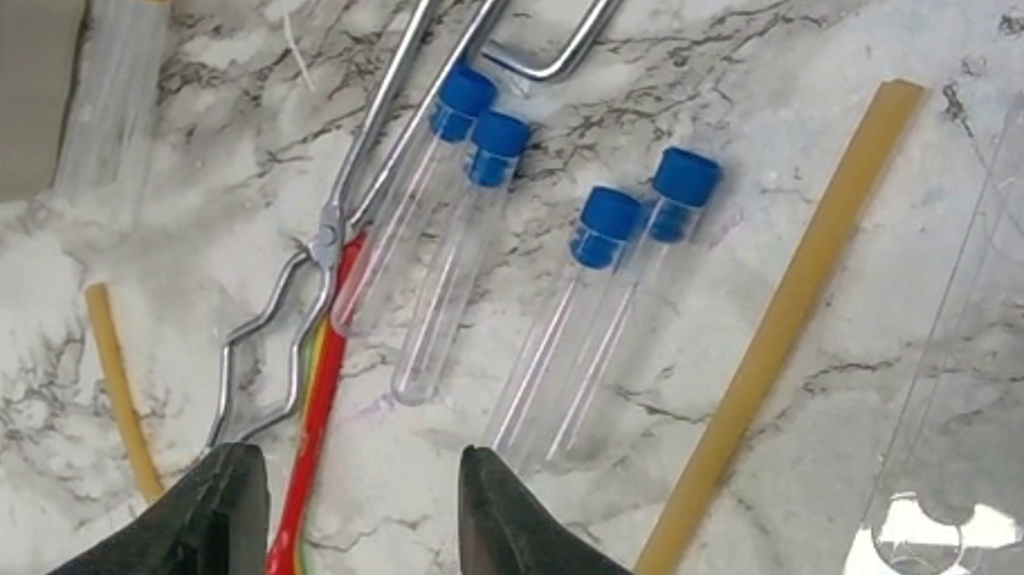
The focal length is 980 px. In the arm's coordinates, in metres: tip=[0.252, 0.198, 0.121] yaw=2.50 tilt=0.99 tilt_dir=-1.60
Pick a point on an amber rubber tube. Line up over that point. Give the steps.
Amber rubber tube: at (787, 331)
Spot straight below the gripper: (674, 383)
Gap right in the picture: about 0.026 m
Gap up in the picture: about 0.013 m
Picture right, in the arm's axes = (cos(yaw), sin(yaw)) = (cos(2.50), sin(2.50)) = (-0.801, 0.598)
Picture up, in the arm's axes = (-sin(yaw), cos(yaw)) = (-0.598, -0.801)
Move = gap right * picture right + gap up * picture up = 0.026 * (-0.801, 0.598) + 0.013 * (-0.598, -0.801) = (-0.029, 0.005) m
Target = tip + move = (0.252, 0.198) + (-0.029, 0.005) = (0.223, 0.203) m
Distance to move = sqrt((-0.029)^2 + 0.005^2) = 0.029 m
Lined up already (within 0.02 m)? 0.029 >= 0.02, so no
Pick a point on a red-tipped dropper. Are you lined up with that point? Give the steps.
Red-tipped dropper: at (311, 452)
Spot straight below the gripper: (674, 383)
Gap right in the picture: about -0.118 m
Gap up in the picture: about -0.033 m
Picture right, in the arm's axes = (cos(yaw), sin(yaw)) = (cos(2.50), sin(2.50)) = (-0.801, 0.598)
Picture up, in the arm's axes = (-sin(yaw), cos(yaw)) = (-0.598, -0.801)
Move = gap right * picture right + gap up * picture up = -0.118 * (-0.801, 0.598) + (-0.033) * (-0.598, -0.801) = (0.114, -0.044) m
Target = tip + move = (0.252, 0.198) + (0.114, -0.044) = (0.366, 0.154) m
Distance to move = sqrt(0.114^2 + (-0.044)^2) = 0.122 m
Lined up (within 0.02 m)? 0.122 >= 0.02, so no
